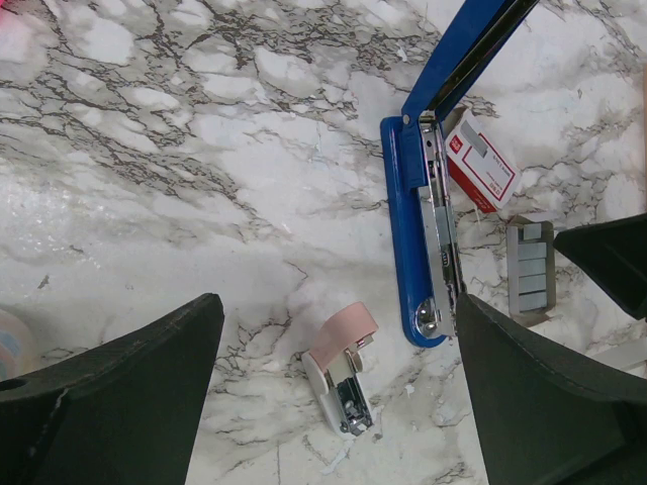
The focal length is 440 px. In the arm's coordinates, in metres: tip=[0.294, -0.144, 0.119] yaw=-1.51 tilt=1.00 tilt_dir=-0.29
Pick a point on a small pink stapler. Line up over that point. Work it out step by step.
Small pink stapler: at (332, 359)
Going straight down, the gripper lands at: (253, 288)
Gap right in the image ~ 0.029 m
Gap up in the image ~ -0.034 m
Image right, in the arm's axes = (cos(yaw), sin(yaw)) = (cos(-1.51), sin(-1.51)) = (0.061, -0.998)
Image up, in the arm's axes = (-sin(yaw), cos(yaw)) = (0.998, 0.061)
Move = gap right * image right + gap up * image up = 0.029 * (0.061, -0.998) + (-0.034) * (0.998, 0.061) = (-0.032, -0.031) m
Target = tip + move = (0.294, -0.144) + (-0.032, -0.031) = (0.262, -0.175) m
Distance to move = sqrt((-0.032)**2 + (-0.031)**2) = 0.045 m
Lined up to begin with (within 0.02 m)? 0.045 >= 0.02, so no
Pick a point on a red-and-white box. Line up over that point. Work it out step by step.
Red-and-white box: at (484, 174)
Going straight down, the gripper lands at: (253, 288)
Gap right in the image ~ 0.156 m
Gap up in the image ~ 0.076 m
Image right, in the arm's axes = (cos(yaw), sin(yaw)) = (cos(-1.51), sin(-1.51)) = (0.061, -0.998)
Image up, in the arm's axes = (-sin(yaw), cos(yaw)) = (0.998, 0.061)
Move = gap right * image right + gap up * image up = 0.156 * (0.061, -0.998) + 0.076 * (0.998, 0.061) = (0.085, -0.151) m
Target = tip + move = (0.294, -0.144) + (0.085, -0.151) = (0.379, -0.295) m
Distance to move = sqrt(0.085**2 + (-0.151)**2) = 0.173 m
Lined up to begin with (within 0.02 m)? 0.173 >= 0.02, so no
